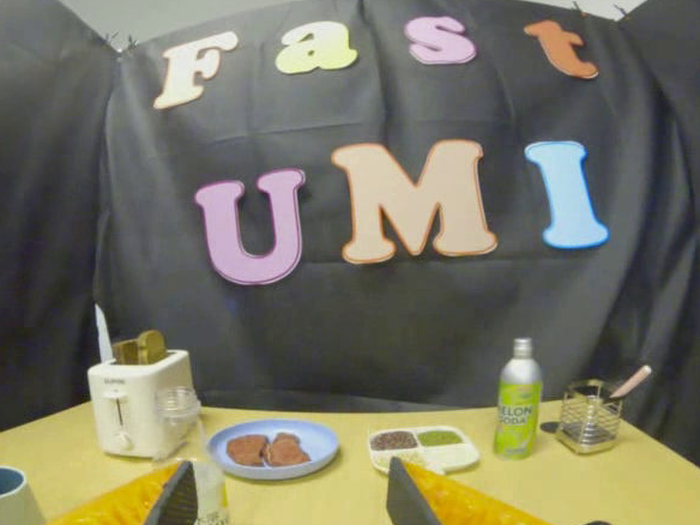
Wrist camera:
Question: How far back from the lens is the green soda bottle at [517, 400]?
Answer: Approx. 476 mm

Question: is the camera less than 2200 mm away from pixel [391, 122]
Answer: Yes

Question: Judging from the image, how far is the white toaster at [139, 409] from the small white two-part dish at [423, 447]?
Answer: Approx. 449 mm

Question: What's the camera depth reading for the white toaster at [139, 409]?
Answer: Approx. 514 mm

Question: depth from camera for the blue plate at [317, 440]
Answer: Approx. 562 mm

Question: which one closer to camera, pixel [500, 512] or pixel [291, 452]?
Answer: Pixel [500, 512]

Question: farther from camera: the small white two-part dish at [423, 447] than pixel [249, 140]?
Answer: No

Question: Compare the depth of pixel [234, 91] and pixel [584, 428]. Which is farther?
Answer: Pixel [234, 91]

